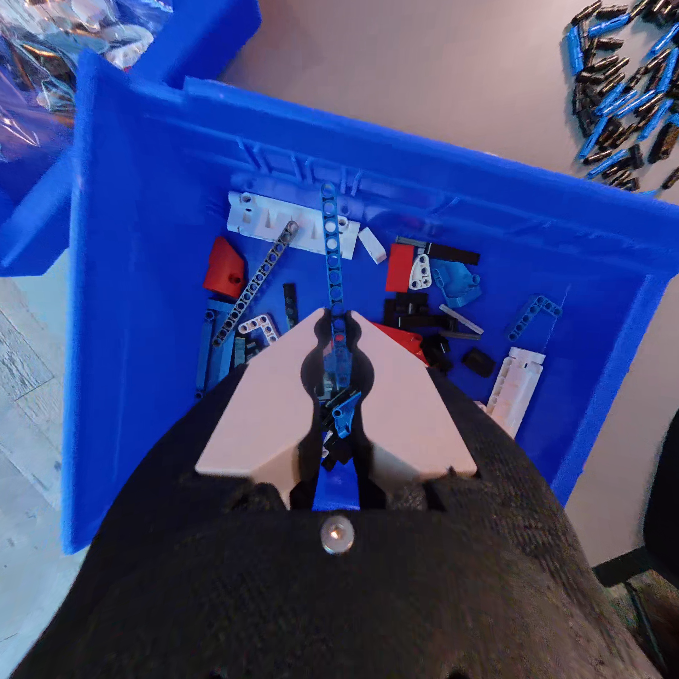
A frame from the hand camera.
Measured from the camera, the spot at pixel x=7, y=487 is 99.5 cm away.
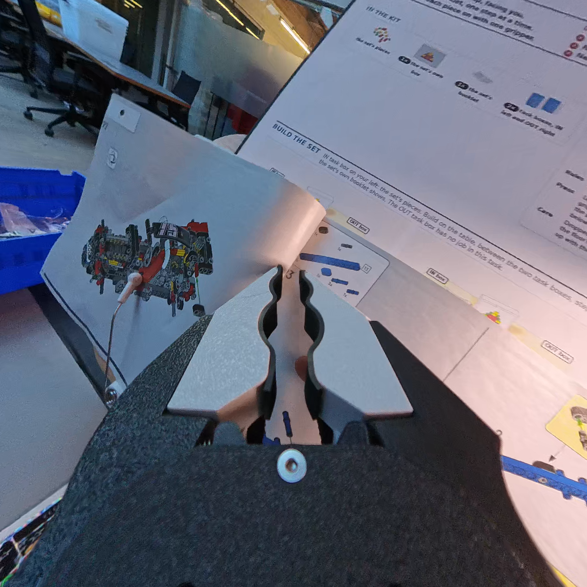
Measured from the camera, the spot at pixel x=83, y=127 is 282.0 cm away.
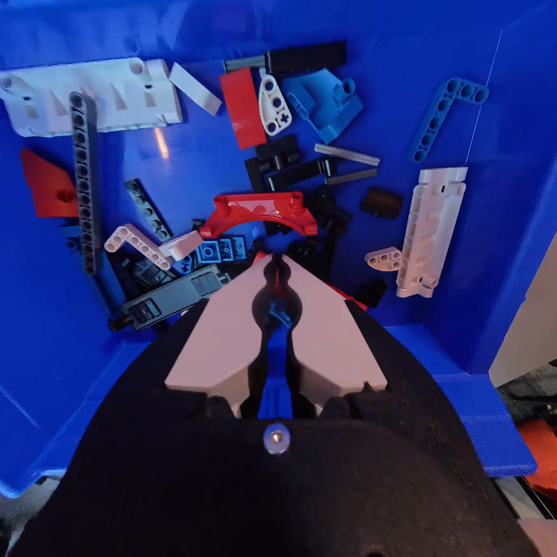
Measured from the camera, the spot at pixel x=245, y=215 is 14.9 cm away.
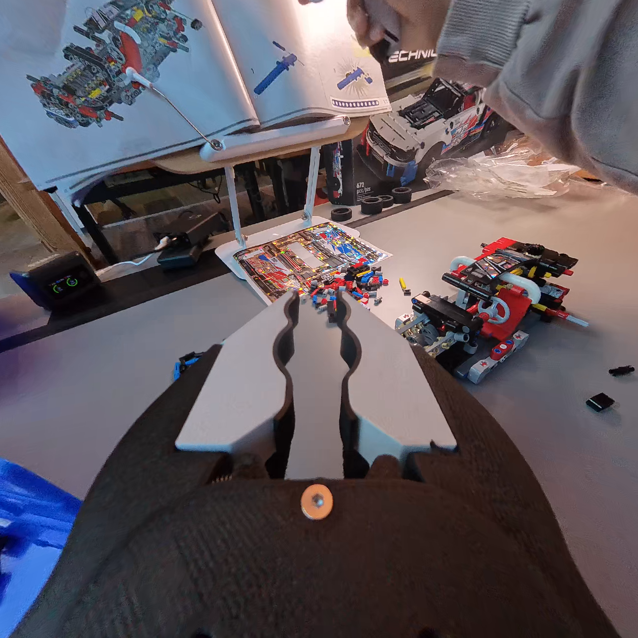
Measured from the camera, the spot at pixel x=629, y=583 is 12.6 cm away.
